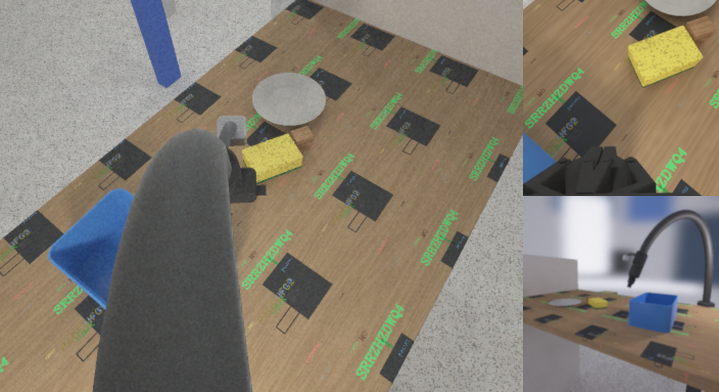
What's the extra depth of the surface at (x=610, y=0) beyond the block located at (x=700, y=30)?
73mm
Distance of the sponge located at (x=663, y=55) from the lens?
215mm
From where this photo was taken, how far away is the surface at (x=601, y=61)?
258mm
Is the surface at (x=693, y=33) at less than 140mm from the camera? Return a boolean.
false
